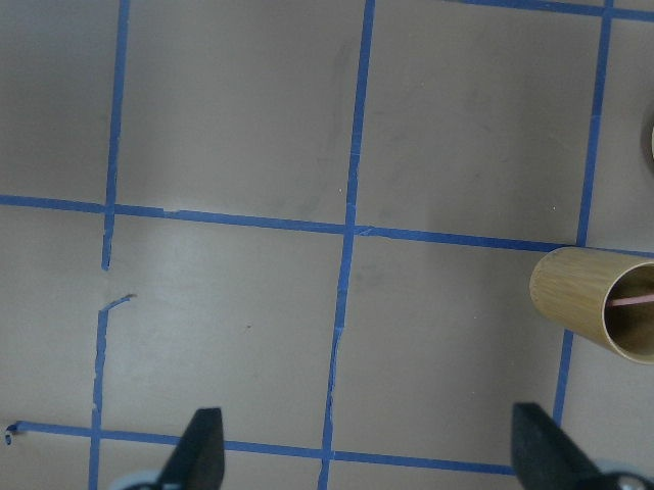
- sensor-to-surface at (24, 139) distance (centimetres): 48.2
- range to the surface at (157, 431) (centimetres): 50.4
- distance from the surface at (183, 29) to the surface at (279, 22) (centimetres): 9.6
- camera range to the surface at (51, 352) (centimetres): 49.9
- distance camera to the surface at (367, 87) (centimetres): 47.7
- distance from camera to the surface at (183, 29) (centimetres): 47.4
